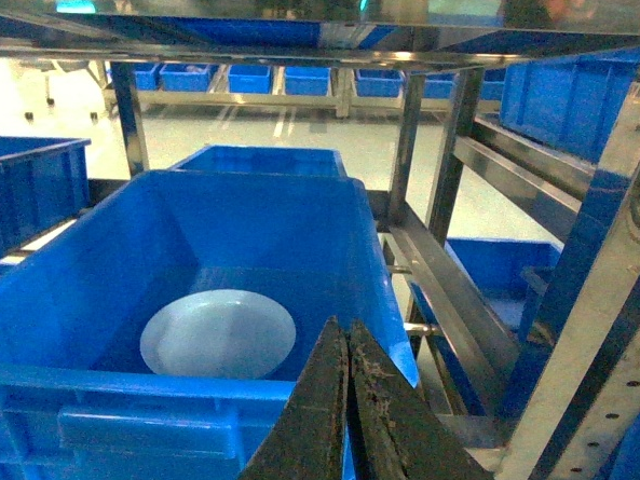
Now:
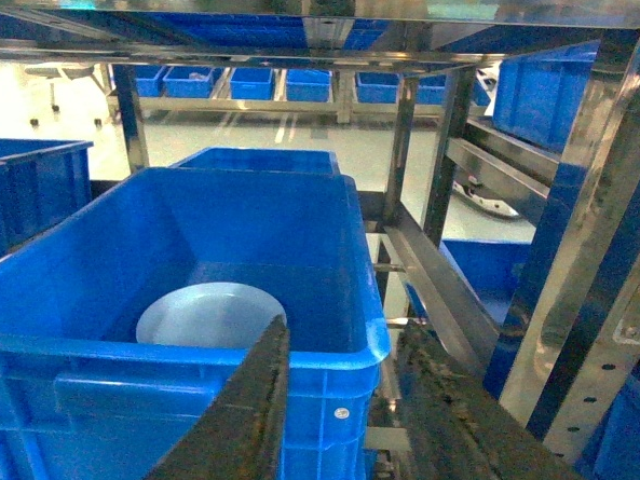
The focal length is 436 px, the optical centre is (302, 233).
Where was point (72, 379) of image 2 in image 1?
[78, 413]
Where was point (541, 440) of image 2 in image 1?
[558, 454]
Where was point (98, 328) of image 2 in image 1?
[100, 340]
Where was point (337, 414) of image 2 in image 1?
hidden
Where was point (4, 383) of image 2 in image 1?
[4, 416]
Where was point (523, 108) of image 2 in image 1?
[532, 106]
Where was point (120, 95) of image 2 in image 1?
[117, 91]
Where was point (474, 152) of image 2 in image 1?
[481, 151]
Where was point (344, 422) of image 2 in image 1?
hidden
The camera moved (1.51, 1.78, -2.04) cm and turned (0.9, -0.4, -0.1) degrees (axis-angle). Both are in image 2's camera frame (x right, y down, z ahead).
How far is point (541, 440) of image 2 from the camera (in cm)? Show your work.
In image 1: (558, 454)
Lens distortion: small
Without the rotation = (558, 454) rotated by (-0.9, 0.4, 0.1) degrees = (564, 464)
Shift in y = 464 - 440 = 24 px
Pixels from centre = 464 - 233 = 231 px
Depth = (focal length * move down - pixels from centre * move ahead) / shift = (436 * 1.78 - 231 * (-2.04)) / 24 = (776.08 - (-471.24)) / 24 = 1247.32 / 24 = 52.0 cm
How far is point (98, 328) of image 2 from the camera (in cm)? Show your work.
In image 1: (100, 340)
Lens distortion: small
Without the rotation = (100, 340) rotated by (-0.9, 0.4, 0.1) degrees = (103, 347)
Shift in y = 347 - 328 = 19 px
Pixels from centre = 347 - 233 = 114 px
Depth = (focal length * move down - pixels from centre * move ahead) / shift = (436 * 1.78 - 114 * (-2.04)) / 19 = (776.08 - (-232.56)) / 19 = 1008.64 / 19 = 53.1 cm
